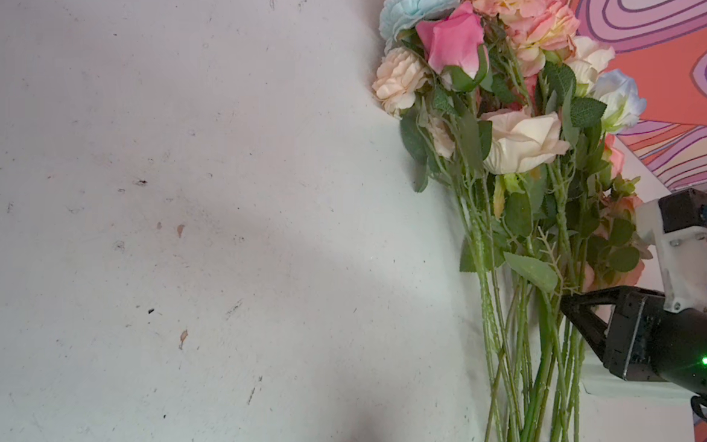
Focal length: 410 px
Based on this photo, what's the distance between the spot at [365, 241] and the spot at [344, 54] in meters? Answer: 0.162 m
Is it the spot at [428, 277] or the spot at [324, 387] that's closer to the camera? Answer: the spot at [324, 387]
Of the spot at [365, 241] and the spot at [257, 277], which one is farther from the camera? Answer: the spot at [365, 241]
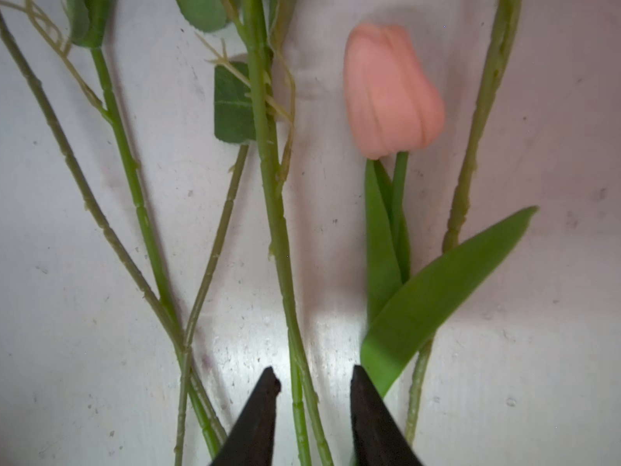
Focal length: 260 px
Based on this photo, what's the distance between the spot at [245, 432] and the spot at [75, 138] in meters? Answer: 0.167 m
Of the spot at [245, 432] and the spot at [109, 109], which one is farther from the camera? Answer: the spot at [109, 109]
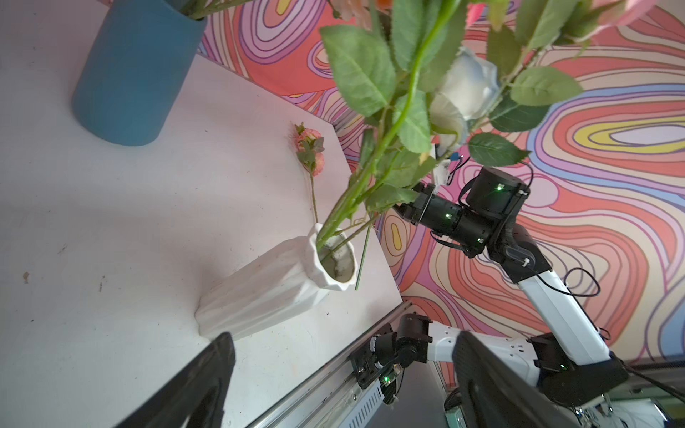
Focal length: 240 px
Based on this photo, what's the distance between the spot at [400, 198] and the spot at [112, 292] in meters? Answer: 0.345 m
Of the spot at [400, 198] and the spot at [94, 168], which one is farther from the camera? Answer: the spot at [94, 168]
